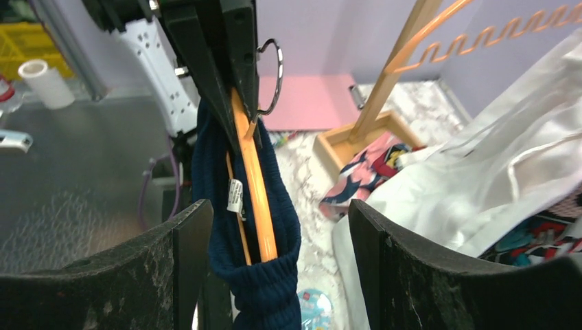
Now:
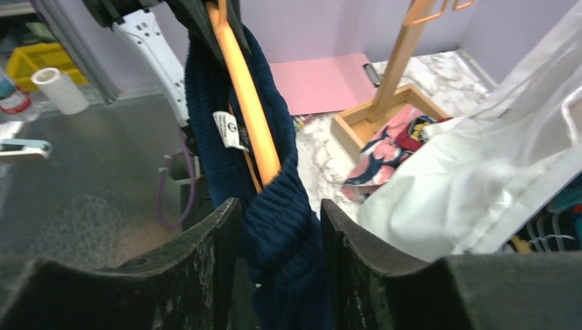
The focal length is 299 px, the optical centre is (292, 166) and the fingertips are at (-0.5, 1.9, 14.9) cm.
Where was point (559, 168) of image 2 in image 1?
[503, 219]
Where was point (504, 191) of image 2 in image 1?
[458, 232]
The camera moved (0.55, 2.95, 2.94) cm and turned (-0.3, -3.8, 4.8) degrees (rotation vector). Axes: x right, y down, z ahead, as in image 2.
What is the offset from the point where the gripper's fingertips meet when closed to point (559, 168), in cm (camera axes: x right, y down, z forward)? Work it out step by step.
Match in image 1: (503, 219)
Lens distortion: small
With the camera's turn undone = (503, 219) rotated by (0.3, 3.8, -4.8) degrees = (538, 200)
Parallax in y = 200 - 168 = 32 px
Pixels from centre = 200 - 166 = 34 px
Depth = (focal length * move down - pixels from centre * move ahead) / parallax = (299 * 2.95 - 34 * 2.94) / 32 = (882.05 - 99.96) / 32 = 782.09 / 32 = 24.4 cm
Right of the camera ~ 22.1 cm
Down from the camera ~ 0.2 cm
From the fingertips = (right, down, depth) - fingertips = (22.1, 0.2, 24.4) - (-0.5, 1.9, 14.9) = (22.6, -1.7, 9.5) cm
Between the fingers? no
